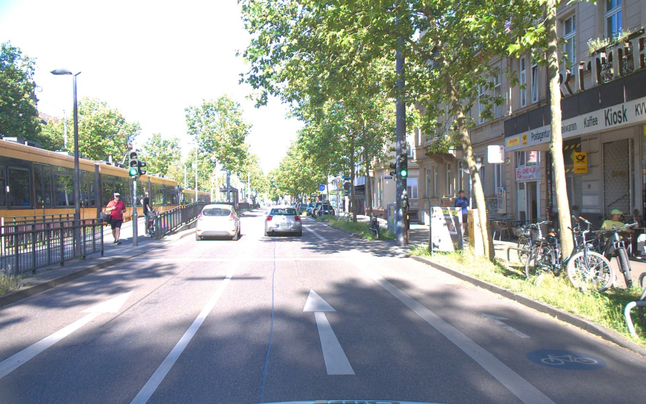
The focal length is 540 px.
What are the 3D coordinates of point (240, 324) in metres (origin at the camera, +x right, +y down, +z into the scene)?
(-1.10, 1.49, 6.77)

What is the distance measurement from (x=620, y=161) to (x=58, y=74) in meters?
16.5

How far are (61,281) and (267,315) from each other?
16.4 feet

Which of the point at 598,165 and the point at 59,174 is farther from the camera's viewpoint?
the point at 59,174

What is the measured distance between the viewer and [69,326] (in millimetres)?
6573

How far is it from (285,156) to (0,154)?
5816 cm

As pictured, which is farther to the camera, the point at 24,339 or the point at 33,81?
the point at 33,81

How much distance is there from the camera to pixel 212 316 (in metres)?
7.29

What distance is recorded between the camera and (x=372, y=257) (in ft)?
52.3

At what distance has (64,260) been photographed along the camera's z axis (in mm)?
11955

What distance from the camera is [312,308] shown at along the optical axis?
7933mm

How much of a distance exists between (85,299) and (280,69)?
6.52 metres

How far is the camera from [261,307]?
26.5 ft

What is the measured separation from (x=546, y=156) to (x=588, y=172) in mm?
3209

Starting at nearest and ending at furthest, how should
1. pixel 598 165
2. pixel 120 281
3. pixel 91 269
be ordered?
pixel 120 281, pixel 91 269, pixel 598 165

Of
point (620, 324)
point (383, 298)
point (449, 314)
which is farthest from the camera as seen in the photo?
point (383, 298)

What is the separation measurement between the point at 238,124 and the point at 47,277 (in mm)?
38456

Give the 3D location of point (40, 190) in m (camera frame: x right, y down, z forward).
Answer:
(-10.42, -0.30, 19.65)

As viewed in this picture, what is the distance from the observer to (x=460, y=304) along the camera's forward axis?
8.36 m

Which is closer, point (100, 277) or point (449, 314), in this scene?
point (449, 314)

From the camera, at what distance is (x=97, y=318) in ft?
23.3

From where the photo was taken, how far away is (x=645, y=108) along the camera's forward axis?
1244 centimetres

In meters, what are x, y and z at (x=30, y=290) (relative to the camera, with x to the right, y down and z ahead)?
(-4.85, 1.43, 8.85)
